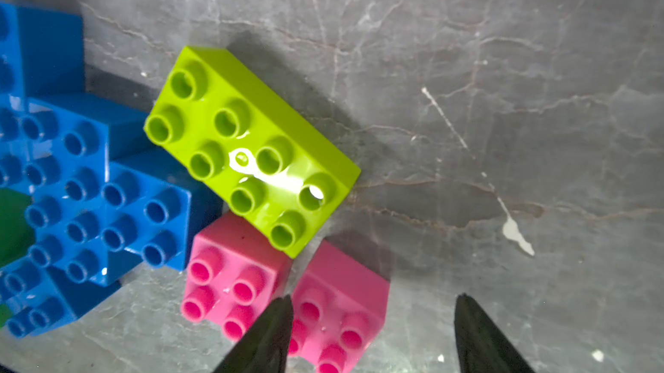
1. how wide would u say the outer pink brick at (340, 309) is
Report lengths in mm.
roughly 31 mm
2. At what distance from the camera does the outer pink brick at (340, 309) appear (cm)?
roughly 10 cm
